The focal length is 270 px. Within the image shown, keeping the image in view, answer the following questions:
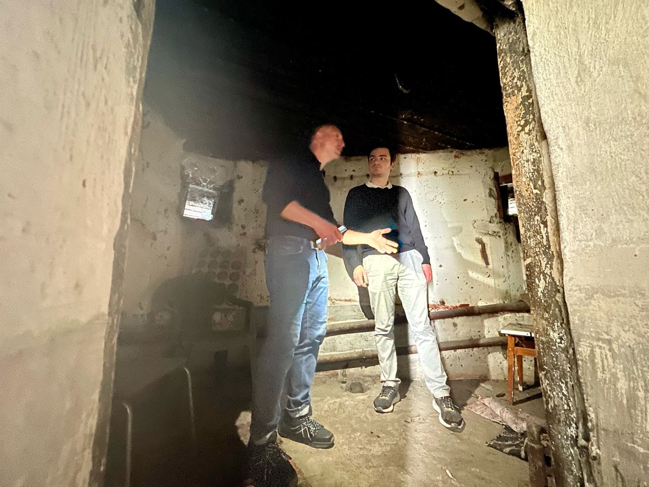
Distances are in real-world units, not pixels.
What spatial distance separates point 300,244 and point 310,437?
50.1 inches

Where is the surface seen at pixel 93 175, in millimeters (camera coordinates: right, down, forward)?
(-526, -156, 605)

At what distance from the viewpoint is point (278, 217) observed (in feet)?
5.48

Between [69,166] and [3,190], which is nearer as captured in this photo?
[3,190]

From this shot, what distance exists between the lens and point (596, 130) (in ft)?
2.16

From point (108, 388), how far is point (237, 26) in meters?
2.07

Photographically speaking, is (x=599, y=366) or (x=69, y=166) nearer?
(x=69, y=166)

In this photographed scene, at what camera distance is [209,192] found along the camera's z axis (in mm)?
3221

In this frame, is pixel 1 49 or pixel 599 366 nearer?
pixel 1 49

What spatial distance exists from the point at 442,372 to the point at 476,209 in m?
2.04

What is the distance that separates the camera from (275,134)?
299 cm

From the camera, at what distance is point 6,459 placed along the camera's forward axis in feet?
1.28

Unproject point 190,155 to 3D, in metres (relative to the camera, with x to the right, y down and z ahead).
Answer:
(-1.57, -1.04, 3.13)

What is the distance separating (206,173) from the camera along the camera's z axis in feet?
10.5

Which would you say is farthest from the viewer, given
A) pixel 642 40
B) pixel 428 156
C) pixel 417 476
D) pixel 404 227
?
pixel 428 156

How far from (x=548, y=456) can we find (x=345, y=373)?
1898 mm

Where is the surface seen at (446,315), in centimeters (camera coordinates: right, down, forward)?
(140, 83, 304)

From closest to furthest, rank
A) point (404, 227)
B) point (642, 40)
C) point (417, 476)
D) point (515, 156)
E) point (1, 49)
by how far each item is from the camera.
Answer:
point (1, 49) < point (642, 40) < point (515, 156) < point (417, 476) < point (404, 227)

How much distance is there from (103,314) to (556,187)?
1.23 m

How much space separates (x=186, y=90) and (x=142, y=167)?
0.91 m

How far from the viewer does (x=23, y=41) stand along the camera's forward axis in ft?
1.40

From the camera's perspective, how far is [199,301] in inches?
113

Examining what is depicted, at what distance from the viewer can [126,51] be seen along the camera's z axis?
715 mm
